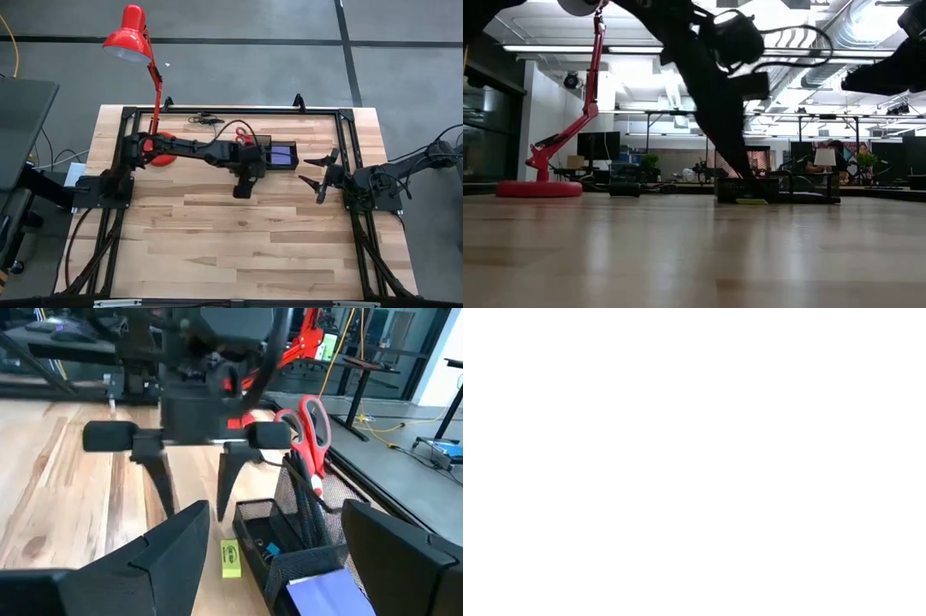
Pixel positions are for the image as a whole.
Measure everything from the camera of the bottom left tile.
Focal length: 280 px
Question: How far left or right should I steer the arm to line up with the red-handled scissors located at 309,429?
Answer: Right 5.3 cm.

Question: depth of the red-handled scissors located at 309,429
Answer: ~32.2 cm.

